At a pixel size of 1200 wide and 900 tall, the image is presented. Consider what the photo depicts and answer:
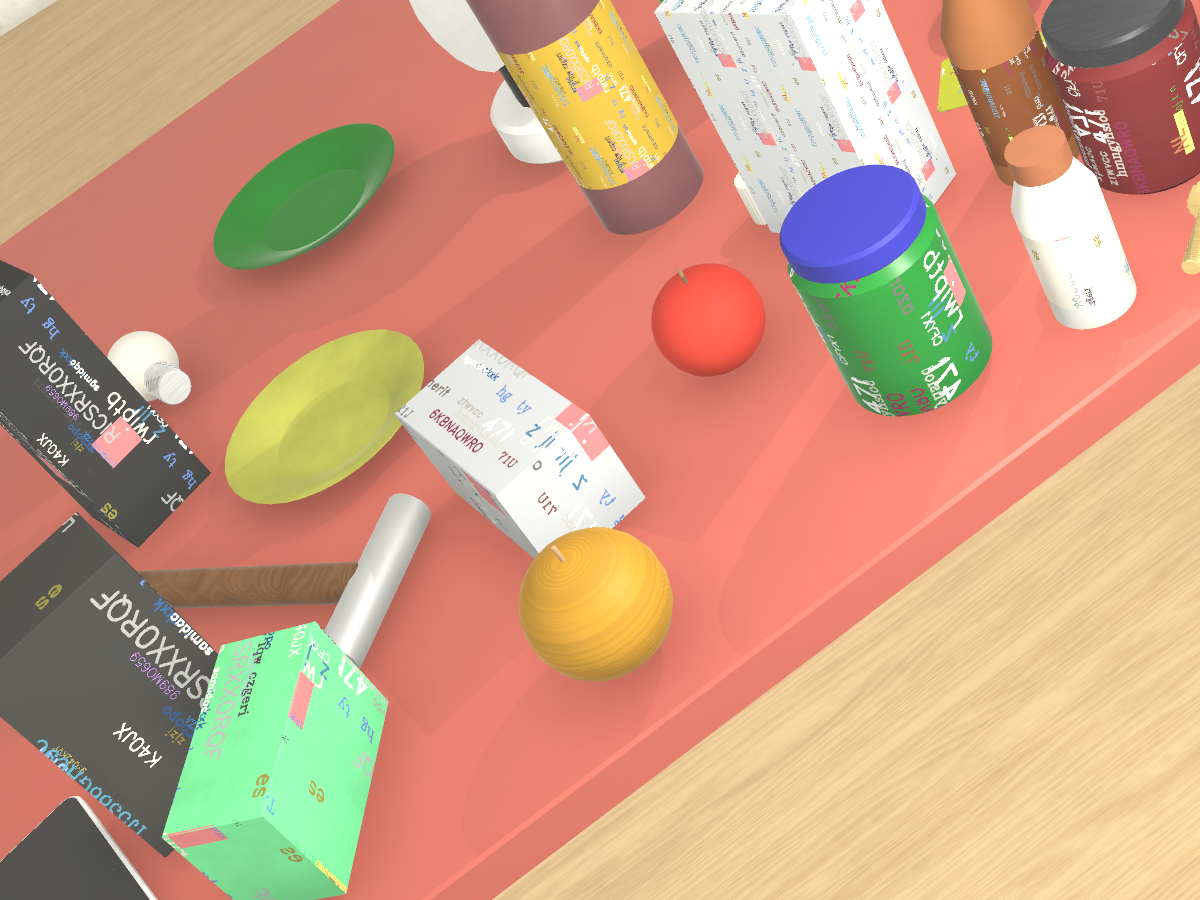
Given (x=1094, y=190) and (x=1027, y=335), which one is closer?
(x=1094, y=190)

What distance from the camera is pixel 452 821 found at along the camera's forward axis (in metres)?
0.884

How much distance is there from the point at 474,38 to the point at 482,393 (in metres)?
0.329

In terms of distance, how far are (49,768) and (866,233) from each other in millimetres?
583

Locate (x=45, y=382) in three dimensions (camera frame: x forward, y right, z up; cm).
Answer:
(110.8, -34.6, 4.2)

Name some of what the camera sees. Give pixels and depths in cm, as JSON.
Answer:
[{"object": "bulb", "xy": [151, 367], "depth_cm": 125.9}, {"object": "plate", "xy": [304, 196], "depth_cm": 140.2}]

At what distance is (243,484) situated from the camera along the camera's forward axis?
1.146 meters

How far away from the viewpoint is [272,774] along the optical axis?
85.4cm

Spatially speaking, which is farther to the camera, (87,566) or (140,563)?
(140,563)

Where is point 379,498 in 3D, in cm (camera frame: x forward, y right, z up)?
(109.4, -13.6, -3.0)

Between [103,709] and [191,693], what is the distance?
48 mm

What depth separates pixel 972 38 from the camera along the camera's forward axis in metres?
0.945

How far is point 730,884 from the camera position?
5.345ft

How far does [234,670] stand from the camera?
36.29 inches

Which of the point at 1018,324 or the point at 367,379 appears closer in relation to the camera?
the point at 1018,324

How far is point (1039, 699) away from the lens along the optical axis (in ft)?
5.281

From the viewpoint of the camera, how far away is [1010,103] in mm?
968

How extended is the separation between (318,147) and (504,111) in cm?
21.3
